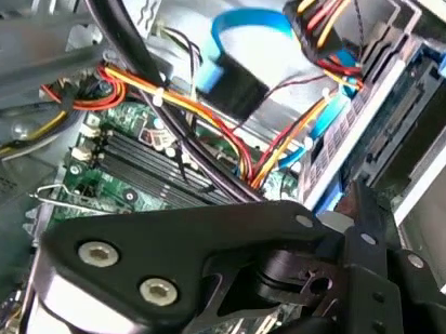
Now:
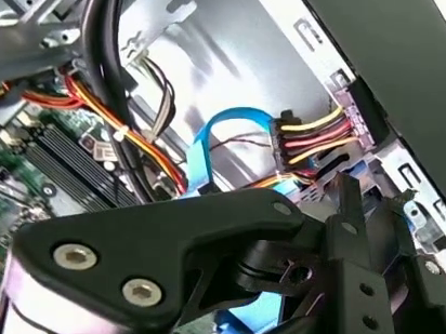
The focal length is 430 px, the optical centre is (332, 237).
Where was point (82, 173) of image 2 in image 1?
[151, 168]
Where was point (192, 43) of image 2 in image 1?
[202, 2]
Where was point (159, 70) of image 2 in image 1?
[181, 35]
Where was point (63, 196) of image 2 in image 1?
[143, 196]
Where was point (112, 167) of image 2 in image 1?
[173, 152]
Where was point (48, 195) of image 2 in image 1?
[131, 200]
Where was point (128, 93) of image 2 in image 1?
[165, 77]
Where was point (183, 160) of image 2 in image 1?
[238, 125]
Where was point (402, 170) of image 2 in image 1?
out of view
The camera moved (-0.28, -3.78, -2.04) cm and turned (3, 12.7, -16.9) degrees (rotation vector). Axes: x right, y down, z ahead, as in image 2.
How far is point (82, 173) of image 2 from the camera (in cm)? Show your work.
Same point in image 1: (151, 168)
Lens distortion: small
Without the rotation = (151, 168) rotated by (-3, -12.7, 16.9) degrees = (59, 114)
Parallax in y = 114 - 173 = -59 px
Pixels from centre = 114 - 237 = -123 px
Depth = (focal length × move down - pixels from centre × move ahead) / parallax = (430 × (-3.78) - (-123) × (-2.04)) / (-59) = (-1625.4 - 250.92) / (-59) = -1876.32 / (-59) = 31.8 cm
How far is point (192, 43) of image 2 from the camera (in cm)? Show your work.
Same point in image 1: (202, 2)
Lens distortion: small
Without the rotation = (202, 2) rotated by (-3, -12.7, 16.9) degrees = (174, -29)
Parallax in y = -29 - 43 = -72 px
Pixels from centre = -29 - 237 = -266 px
Depth = (focal length × move down - pixels from centre × move ahead) / parallax = (430 × (-3.78) - (-266) × (-2.04)) / (-72) = (-1625.4 - 542.64) / (-72) = -2168.04 / (-72) = 30.1 cm
